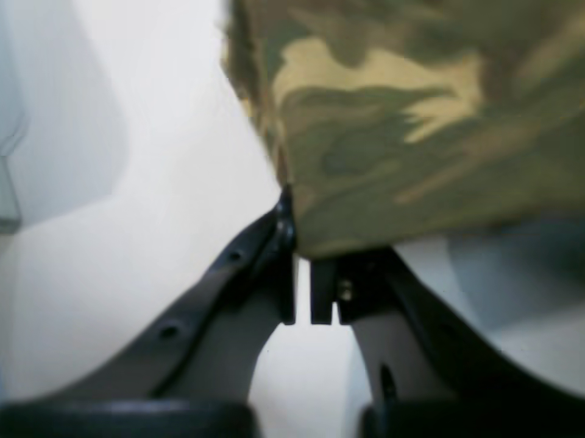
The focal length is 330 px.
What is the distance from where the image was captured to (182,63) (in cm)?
26.7

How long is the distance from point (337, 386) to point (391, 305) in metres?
0.126

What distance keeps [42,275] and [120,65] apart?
8.66 inches

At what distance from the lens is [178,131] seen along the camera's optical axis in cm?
26.3

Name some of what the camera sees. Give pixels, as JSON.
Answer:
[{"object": "blurred camouflage cloth shirt", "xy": [464, 121]}]

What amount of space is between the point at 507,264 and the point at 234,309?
12.8 cm

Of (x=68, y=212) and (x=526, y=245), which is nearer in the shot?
(x=526, y=245)

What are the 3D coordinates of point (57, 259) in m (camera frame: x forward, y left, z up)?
(0.332, 0.226, -0.039)

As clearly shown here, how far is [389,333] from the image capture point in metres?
0.074

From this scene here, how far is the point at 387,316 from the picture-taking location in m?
0.074

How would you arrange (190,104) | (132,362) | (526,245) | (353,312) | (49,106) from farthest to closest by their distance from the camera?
(49,106)
(190,104)
(526,245)
(353,312)
(132,362)

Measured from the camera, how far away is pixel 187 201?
249 mm

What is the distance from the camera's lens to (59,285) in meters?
0.328

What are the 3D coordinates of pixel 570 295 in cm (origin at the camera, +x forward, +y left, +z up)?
(12.9, -11.6, -3.2)

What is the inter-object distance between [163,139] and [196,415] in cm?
26.3

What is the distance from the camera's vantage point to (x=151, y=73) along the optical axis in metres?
0.284

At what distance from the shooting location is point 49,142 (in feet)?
1.163
